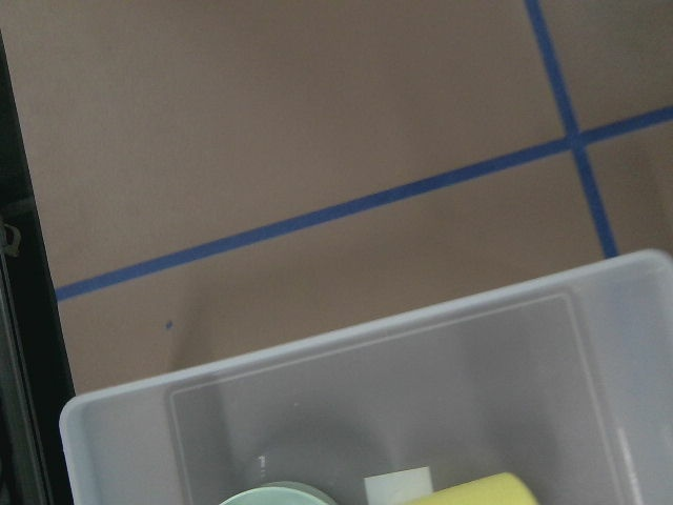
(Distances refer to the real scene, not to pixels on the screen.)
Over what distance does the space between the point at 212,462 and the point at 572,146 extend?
343mm

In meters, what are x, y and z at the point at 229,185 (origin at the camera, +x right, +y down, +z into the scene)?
(-0.081, -0.052, 0.368)

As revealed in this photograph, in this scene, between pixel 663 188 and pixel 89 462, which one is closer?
pixel 89 462

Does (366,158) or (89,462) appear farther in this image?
(366,158)

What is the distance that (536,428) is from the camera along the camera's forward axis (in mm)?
333

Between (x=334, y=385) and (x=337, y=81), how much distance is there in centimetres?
22.5

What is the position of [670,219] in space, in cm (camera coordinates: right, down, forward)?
(23.4, -2.5, 34.1)

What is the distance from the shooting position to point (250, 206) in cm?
36.5

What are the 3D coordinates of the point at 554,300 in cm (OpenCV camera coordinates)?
(15.2, 3.2, 34.0)

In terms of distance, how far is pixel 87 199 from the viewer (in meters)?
0.377

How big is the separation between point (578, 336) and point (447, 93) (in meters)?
0.197

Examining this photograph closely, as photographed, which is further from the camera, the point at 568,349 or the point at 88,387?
the point at 88,387

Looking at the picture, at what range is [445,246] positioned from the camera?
0.351m

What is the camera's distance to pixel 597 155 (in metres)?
0.349

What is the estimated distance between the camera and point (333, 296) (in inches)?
13.95

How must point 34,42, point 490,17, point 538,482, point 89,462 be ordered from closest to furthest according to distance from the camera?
point 89,462 → point 538,482 → point 490,17 → point 34,42

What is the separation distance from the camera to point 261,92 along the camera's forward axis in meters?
0.373

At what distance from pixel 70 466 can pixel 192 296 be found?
0.139 metres

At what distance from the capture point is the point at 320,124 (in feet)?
1.203

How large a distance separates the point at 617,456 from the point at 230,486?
26.6 centimetres

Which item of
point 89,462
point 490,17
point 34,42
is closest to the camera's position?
point 89,462

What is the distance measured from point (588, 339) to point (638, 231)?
8.4 cm

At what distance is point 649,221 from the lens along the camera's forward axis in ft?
1.121
